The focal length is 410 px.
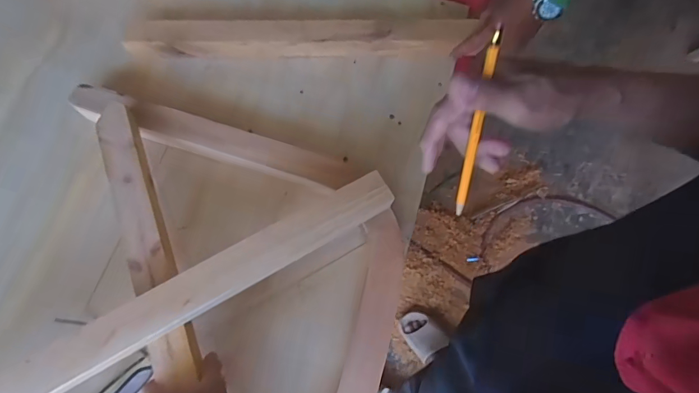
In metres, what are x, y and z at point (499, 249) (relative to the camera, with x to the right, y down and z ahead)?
(0.487, 0.172, 1.319)

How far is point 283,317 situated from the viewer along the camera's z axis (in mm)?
592

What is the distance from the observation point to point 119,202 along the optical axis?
1.720ft

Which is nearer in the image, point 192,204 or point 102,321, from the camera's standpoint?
point 102,321

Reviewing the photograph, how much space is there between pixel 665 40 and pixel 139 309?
2.163 metres

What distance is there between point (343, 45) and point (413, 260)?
80.6 cm

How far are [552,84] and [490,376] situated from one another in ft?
1.189

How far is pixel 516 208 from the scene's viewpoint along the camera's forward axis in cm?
135.7

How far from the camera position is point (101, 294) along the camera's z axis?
559 mm

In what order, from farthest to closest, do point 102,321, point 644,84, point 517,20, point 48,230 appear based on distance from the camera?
1. point 517,20
2. point 48,230
3. point 102,321
4. point 644,84

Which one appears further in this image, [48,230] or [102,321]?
[48,230]

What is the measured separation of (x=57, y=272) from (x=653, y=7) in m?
2.140

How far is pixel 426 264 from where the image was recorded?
4.305ft

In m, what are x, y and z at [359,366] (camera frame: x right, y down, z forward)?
(0.032, 0.529, 1.253)

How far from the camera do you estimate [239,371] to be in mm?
541

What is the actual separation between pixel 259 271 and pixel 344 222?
0.120 metres

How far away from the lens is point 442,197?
1.341 meters

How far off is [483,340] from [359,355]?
0.788 meters

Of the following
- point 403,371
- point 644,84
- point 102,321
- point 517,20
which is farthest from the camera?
point 403,371

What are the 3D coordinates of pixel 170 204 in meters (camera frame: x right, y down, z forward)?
(-0.267, 0.013, 0.605)

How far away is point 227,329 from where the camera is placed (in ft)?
1.827

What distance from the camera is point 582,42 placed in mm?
1597

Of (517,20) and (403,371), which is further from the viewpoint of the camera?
(403,371)
